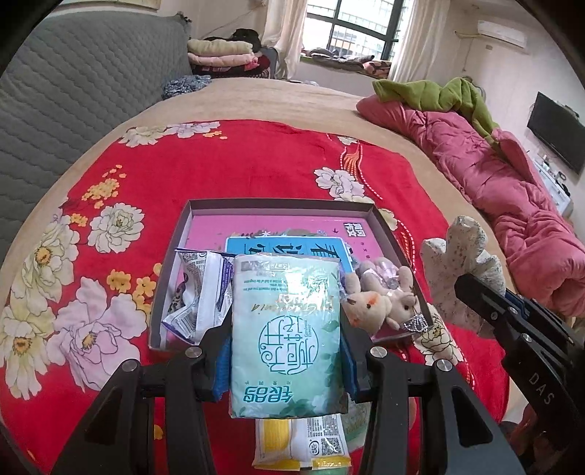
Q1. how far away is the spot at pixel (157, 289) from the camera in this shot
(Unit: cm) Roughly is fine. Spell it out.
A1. twenty-one centimetres

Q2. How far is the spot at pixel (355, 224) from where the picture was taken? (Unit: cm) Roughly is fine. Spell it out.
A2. thirty-six centimetres

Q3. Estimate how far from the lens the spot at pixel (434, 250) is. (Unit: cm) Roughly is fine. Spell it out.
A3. fourteen centimetres

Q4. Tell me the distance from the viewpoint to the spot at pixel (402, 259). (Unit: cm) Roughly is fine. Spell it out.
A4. twenty-nine centimetres

